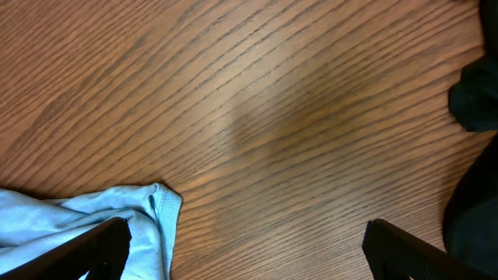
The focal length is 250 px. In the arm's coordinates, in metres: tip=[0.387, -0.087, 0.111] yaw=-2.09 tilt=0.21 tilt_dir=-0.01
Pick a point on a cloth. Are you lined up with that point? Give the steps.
Cloth: at (40, 222)
Going straight down, the gripper lands at: (262, 146)
Gap right in the picture ≈ -0.195 m
Gap up in the picture ≈ -0.071 m
Picture right, in the arm's axes = (cos(yaw), sin(yaw)) = (cos(-2.09), sin(-2.09)) = (-0.496, -0.868)
Picture up, in the arm's axes = (-sin(yaw), cos(yaw)) = (0.868, -0.496)
Move = gap right × picture right + gap up × picture up = -0.195 × (-0.496, -0.868) + (-0.071) × (0.868, -0.496) = (0.035, 0.204) m
Target = tip + move = (0.387, -0.087) + (0.035, 0.204) = (0.422, 0.117) m
Distance to move = √(0.035² + 0.204²) = 0.207 m
Lined up (within 0.02 m)? 0.207 ≥ 0.02, so no
